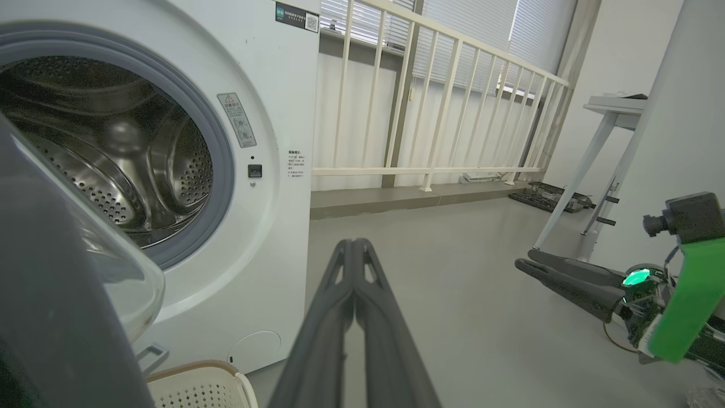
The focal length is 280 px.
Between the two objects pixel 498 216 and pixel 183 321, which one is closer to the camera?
pixel 183 321

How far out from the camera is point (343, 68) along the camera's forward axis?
1.304 m

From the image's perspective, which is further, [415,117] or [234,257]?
[415,117]

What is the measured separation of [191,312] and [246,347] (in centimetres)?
14.9

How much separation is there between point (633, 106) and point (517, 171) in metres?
1.453

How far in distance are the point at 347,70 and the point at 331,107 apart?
0.638ft

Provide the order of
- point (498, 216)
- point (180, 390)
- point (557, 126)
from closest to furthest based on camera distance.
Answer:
point (180, 390), point (498, 216), point (557, 126)

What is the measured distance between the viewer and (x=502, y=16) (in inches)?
68.90

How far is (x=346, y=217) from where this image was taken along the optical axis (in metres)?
1.463

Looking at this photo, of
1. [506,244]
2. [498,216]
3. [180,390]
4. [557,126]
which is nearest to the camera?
[180,390]

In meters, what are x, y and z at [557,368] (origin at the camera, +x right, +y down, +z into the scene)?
(0.505, 0.439, 0.705)

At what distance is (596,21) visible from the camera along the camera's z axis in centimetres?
214.5

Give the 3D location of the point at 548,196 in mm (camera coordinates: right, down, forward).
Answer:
(1466, -22, 2175)

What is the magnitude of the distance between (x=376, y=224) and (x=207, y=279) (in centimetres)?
102.7

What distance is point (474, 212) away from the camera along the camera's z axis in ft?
5.816

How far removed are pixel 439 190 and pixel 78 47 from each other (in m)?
1.777

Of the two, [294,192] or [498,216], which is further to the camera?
[498,216]

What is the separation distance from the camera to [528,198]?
2113 millimetres

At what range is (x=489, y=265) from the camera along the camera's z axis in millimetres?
1171

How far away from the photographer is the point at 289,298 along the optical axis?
562mm

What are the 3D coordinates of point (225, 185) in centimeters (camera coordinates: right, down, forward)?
(-21.2, -2.2, 43.3)

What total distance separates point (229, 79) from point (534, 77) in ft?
7.871

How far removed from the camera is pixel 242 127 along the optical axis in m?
0.418
